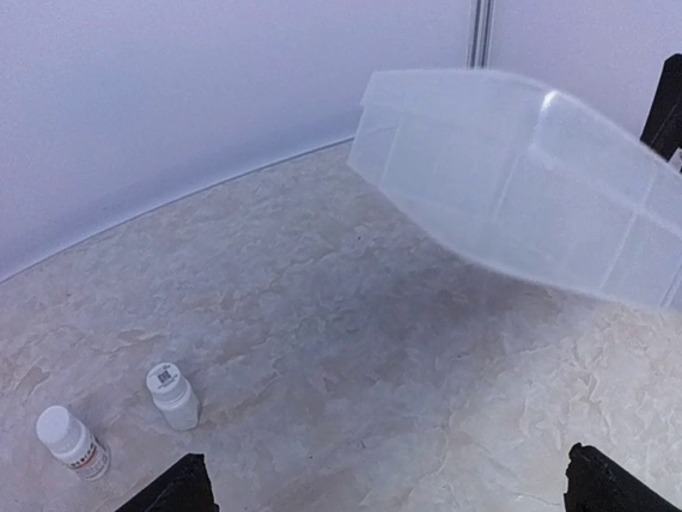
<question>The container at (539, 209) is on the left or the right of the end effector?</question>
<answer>right</answer>
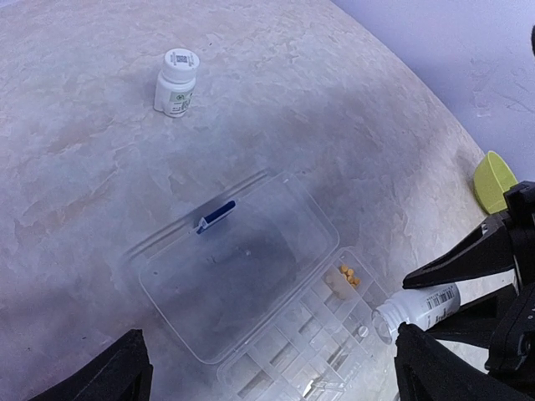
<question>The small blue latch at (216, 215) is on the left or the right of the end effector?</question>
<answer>left</answer>
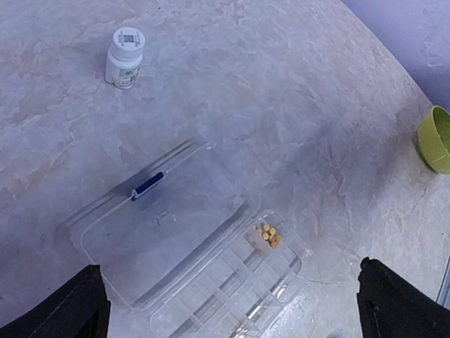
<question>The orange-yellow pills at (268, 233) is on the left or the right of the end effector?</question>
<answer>right</answer>
